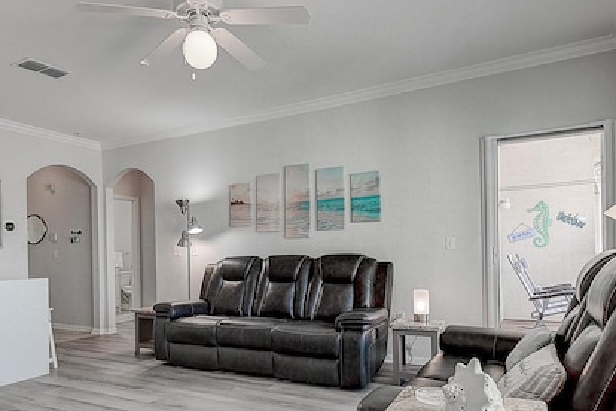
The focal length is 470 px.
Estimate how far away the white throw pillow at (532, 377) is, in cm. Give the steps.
Opposite edges: (503, 396), (563, 364)
True size ≈ 23.2 cm
Apparent size = √((563 - 503)² + (396 - 364)²) = 68 px
Distance = focal length × true size / apparent size = 470 × 23.2 / 68 = 160.4 cm
